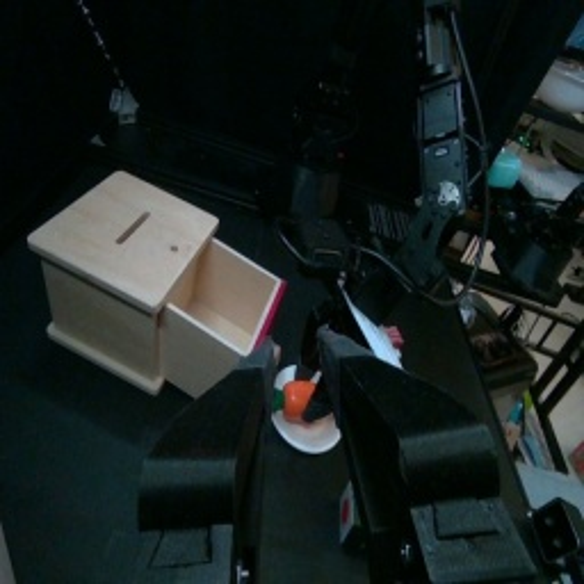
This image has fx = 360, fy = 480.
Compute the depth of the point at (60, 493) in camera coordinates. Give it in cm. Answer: About 35.5 centimetres
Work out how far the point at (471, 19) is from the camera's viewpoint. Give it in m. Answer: About 0.735 metres
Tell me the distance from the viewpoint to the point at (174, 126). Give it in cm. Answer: About 85.8 centimetres
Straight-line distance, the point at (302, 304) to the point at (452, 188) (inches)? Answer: About 12.0 inches
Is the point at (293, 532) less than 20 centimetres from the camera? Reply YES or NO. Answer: NO
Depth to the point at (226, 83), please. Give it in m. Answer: About 0.816 metres
